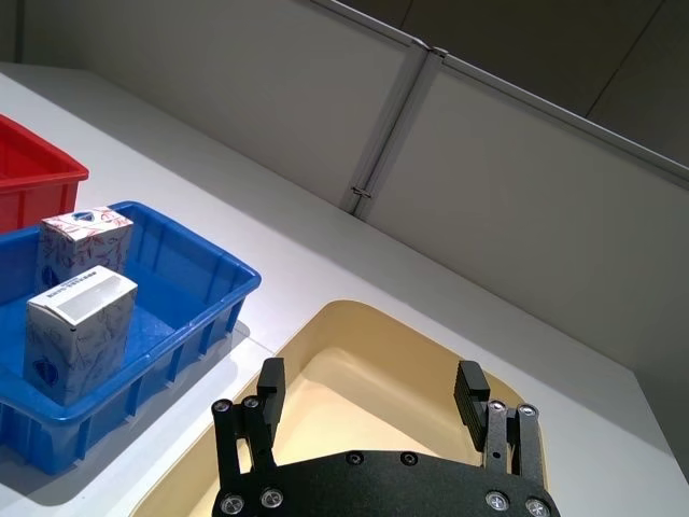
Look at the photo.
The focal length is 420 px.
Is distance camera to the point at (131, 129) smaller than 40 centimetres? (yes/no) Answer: no
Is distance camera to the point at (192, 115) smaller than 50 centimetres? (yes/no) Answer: no
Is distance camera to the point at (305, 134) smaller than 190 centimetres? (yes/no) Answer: yes
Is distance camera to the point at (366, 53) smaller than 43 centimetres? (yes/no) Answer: no
